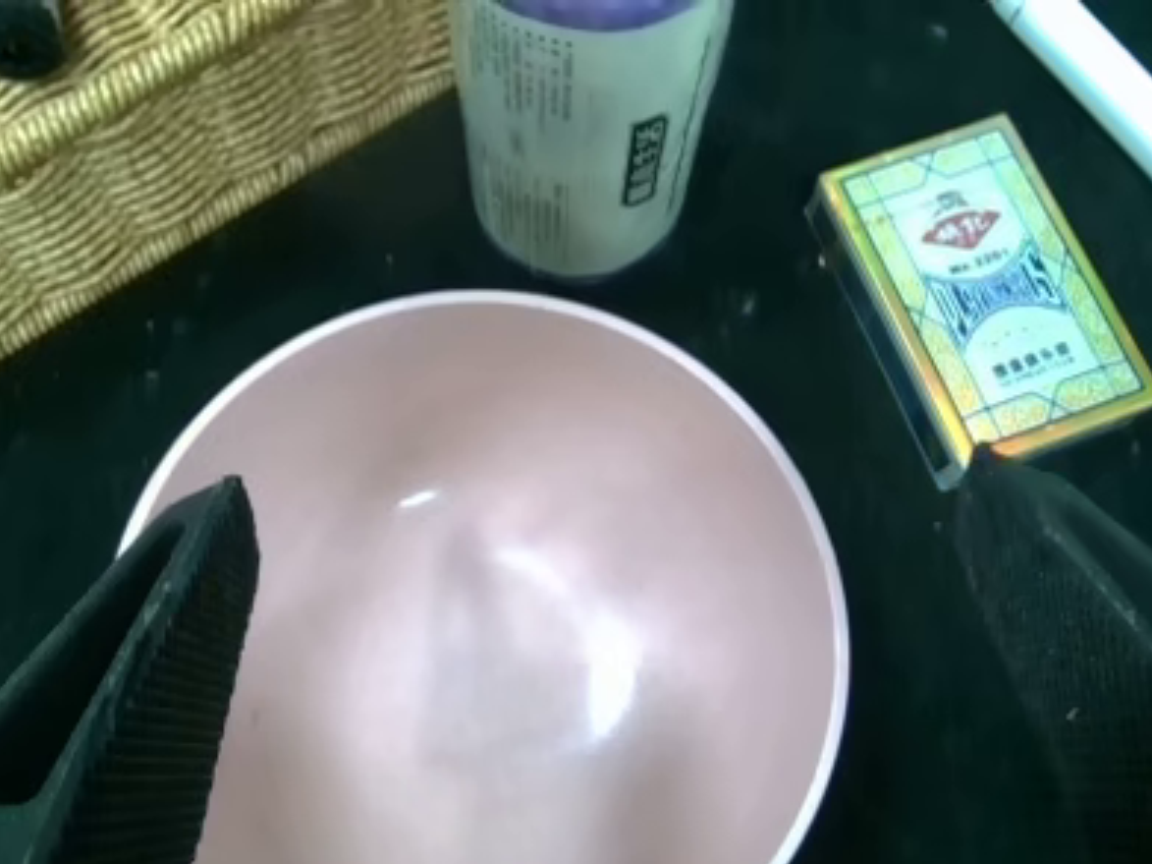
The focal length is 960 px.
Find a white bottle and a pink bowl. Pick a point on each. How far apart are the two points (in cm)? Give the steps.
White bottle: at (584, 72), depth ≈ 19.7 cm
Pink bowl: at (537, 718), depth ≈ 24.9 cm
Gap in the image plane ≈ 14.5 cm
Depth gap = 24.9 - 19.7 = 5.2 cm
Straight-line distance = sqrt(gap in the image plane^2 + depth gap^2) = sqrt(14.5^2 + 5.2^2) = 15.4 cm
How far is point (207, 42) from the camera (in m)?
0.230
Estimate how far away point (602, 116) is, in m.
0.211
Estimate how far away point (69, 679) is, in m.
0.084
